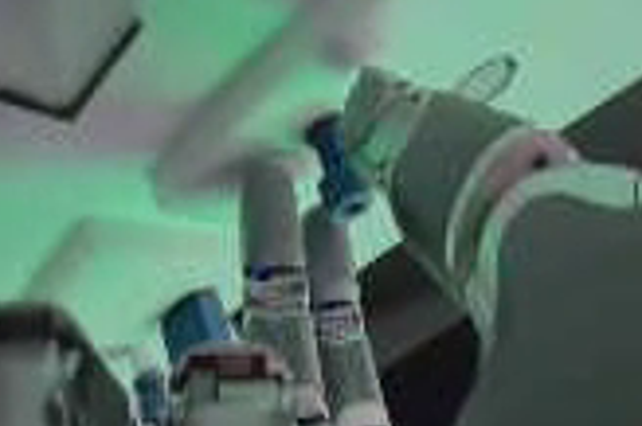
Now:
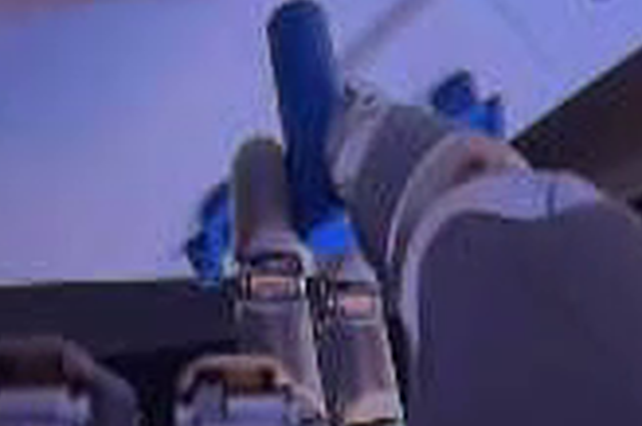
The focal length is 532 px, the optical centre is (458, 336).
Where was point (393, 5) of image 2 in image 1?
[46, 265]
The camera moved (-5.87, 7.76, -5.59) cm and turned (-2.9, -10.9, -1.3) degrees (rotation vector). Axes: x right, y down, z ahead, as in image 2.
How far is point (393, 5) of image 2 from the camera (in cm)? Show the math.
Same point in image 1: (46, 265)
Lens distortion: too large to triangulate
Depth ≈ 18.6 cm
